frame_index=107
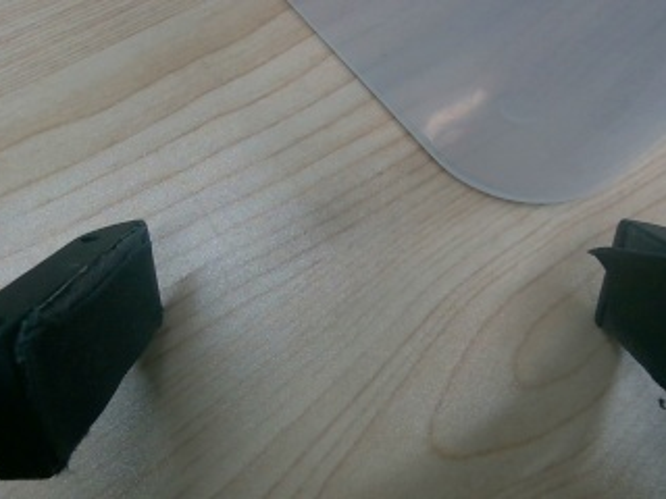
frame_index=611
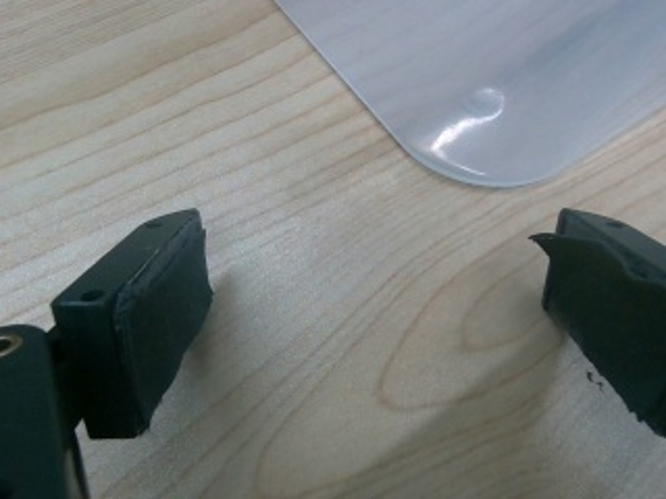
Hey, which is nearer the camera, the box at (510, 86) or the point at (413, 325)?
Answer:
The point at (413, 325).
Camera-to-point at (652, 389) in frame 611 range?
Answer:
About 6.6 cm from the camera.
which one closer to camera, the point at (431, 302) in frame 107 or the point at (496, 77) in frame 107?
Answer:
Looks like the point at (431, 302) in frame 107.
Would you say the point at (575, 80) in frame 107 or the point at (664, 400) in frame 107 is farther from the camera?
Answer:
The point at (575, 80) in frame 107 sits farther back.
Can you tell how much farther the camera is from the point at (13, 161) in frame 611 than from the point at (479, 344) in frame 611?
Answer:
by 2.1 cm
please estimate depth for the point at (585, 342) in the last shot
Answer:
Around 7.9 cm.
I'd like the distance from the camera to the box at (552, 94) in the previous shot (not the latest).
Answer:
The box at (552, 94) in the previous shot (not the latest) sits about 11.9 cm away.
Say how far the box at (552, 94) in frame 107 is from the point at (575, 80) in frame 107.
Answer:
Somewhere around 0.9 cm.
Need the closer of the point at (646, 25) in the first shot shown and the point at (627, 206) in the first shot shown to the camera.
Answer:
That's the point at (627, 206) in the first shot shown.
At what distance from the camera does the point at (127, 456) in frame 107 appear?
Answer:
Roughly 8.9 cm from the viewpoint.
